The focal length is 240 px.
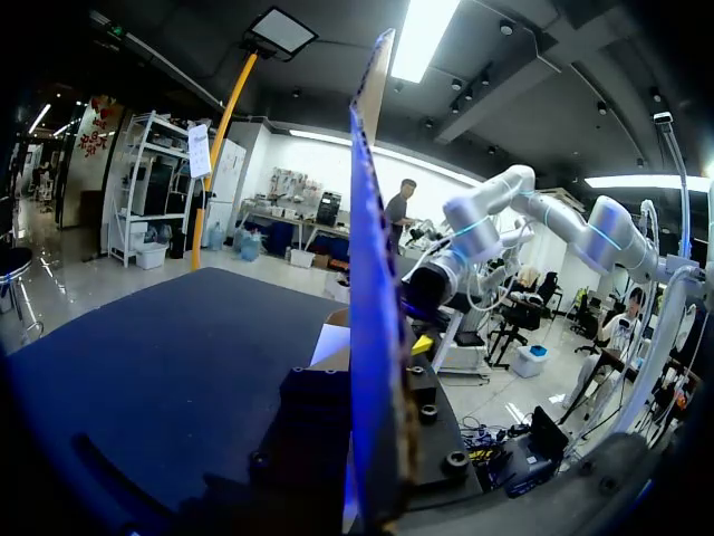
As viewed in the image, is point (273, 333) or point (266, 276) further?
point (266, 276)

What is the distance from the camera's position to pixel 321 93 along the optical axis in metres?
3.690

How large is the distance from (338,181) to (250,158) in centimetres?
190.6

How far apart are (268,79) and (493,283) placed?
15.883 feet

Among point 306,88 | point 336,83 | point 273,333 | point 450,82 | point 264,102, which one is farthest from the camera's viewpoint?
point 264,102

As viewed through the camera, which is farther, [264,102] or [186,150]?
[264,102]

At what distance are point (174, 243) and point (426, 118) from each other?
478.6 centimetres

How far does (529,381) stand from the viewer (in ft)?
5.531

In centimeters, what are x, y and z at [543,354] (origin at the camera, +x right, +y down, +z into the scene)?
(195.7, 98.3, 177.8)

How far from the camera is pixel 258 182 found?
15.219 ft

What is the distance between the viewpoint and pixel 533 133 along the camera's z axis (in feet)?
8.772

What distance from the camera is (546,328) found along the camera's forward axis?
3726mm

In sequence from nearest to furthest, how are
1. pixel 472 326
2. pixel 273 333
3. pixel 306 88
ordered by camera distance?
pixel 273 333 → pixel 472 326 → pixel 306 88

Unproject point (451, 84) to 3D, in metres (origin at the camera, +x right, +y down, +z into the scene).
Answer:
(1.323, -2.542, 2.478)

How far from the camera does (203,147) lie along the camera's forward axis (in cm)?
74.8

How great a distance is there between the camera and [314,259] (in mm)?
4187

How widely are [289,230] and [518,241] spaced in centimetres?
389.8

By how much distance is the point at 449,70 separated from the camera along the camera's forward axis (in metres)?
2.181

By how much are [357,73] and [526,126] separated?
9.309ft

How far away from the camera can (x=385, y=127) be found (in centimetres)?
410.4

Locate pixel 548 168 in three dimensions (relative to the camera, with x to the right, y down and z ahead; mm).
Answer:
(4017, -1986, 3498)

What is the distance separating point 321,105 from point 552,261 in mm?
6332

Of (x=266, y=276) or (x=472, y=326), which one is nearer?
(x=472, y=326)
